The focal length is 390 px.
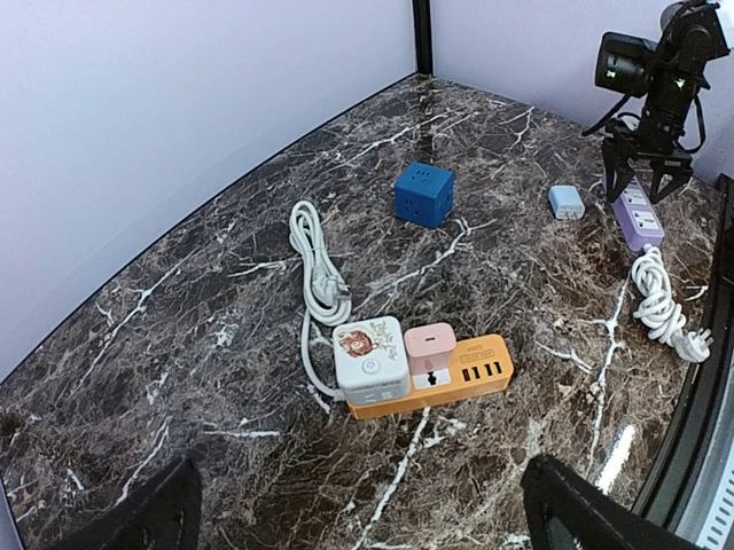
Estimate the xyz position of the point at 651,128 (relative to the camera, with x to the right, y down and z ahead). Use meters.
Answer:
(0.354, -0.178, 0.358)

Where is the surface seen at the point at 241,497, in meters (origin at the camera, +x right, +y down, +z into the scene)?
(-0.111, 0.211, 0.324)

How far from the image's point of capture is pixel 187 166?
23.09 inches

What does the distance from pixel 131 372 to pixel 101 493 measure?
0.156m

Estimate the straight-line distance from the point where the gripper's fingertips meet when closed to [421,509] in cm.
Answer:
26.2

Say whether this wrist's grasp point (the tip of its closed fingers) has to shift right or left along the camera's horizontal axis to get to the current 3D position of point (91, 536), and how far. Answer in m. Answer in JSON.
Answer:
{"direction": "left", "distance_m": 0.053}

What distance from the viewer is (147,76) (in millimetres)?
462

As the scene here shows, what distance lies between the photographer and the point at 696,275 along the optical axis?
15.56 inches

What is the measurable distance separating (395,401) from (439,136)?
1.583 ft

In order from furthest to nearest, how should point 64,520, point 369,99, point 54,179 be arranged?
point 369,99, point 54,179, point 64,520

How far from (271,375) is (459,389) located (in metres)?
0.196

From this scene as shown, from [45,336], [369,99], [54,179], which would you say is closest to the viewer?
[54,179]

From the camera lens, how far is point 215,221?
0.581 m

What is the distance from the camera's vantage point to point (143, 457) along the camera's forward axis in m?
0.356

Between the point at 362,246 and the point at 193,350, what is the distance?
0.248 m

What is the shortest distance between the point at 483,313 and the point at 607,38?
0.351 m

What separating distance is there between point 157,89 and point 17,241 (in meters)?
0.304

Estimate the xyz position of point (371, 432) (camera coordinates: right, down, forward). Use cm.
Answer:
(1.3, 14.7, 35.3)

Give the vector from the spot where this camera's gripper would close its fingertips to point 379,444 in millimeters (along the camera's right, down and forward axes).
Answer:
(18, 102, 253)

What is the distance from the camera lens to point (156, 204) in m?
0.575

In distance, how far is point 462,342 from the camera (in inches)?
14.43

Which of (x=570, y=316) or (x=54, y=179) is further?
(x=54, y=179)

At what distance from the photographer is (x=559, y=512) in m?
0.072

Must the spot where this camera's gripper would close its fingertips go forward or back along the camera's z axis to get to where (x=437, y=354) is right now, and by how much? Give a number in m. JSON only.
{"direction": "forward", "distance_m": 0.230}

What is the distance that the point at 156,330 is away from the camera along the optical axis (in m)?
0.463

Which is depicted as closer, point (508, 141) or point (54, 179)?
point (54, 179)

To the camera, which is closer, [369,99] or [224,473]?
[224,473]
